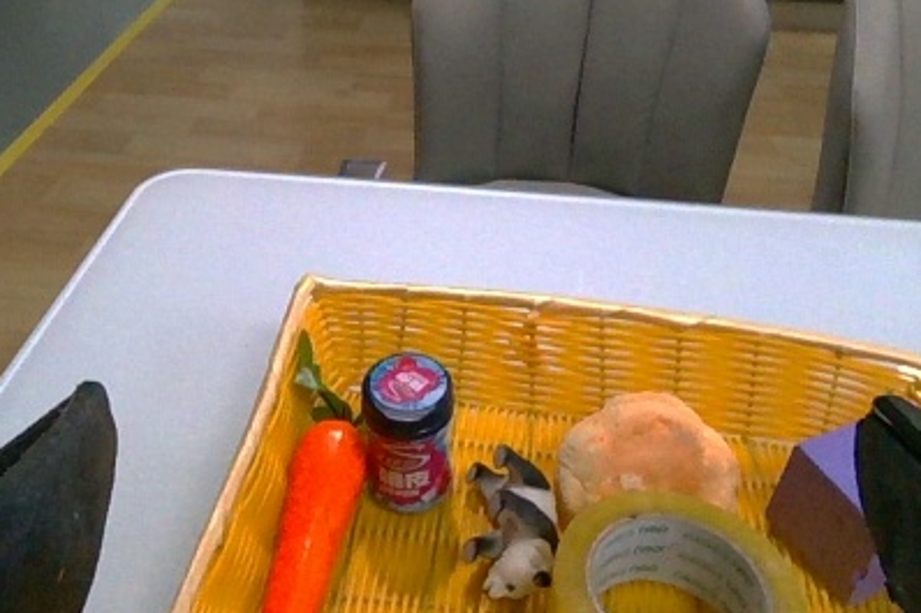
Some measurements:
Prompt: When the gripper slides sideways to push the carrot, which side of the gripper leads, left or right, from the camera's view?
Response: Left.

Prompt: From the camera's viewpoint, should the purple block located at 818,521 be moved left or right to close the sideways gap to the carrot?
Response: Left.

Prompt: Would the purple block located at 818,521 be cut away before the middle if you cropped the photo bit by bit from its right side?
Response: Yes.

